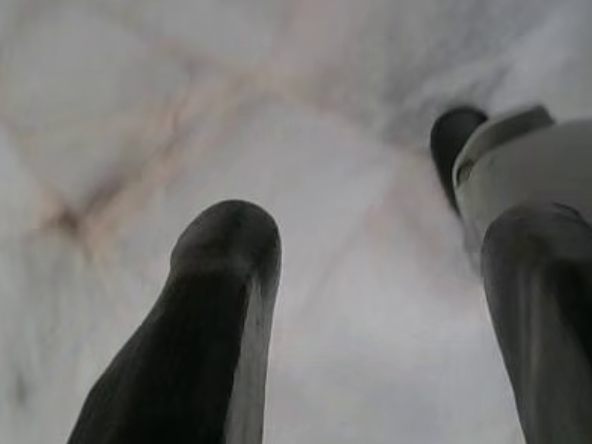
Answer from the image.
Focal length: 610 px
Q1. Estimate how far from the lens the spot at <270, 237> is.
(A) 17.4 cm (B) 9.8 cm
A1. (B)

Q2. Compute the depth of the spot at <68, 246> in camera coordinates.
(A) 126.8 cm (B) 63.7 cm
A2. (B)

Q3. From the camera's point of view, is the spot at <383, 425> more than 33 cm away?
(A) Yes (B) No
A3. (A)

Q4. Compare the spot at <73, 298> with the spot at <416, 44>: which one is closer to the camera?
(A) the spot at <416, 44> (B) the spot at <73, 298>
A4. (A)

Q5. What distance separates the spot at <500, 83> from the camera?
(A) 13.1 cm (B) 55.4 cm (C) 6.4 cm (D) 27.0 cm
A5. (B)

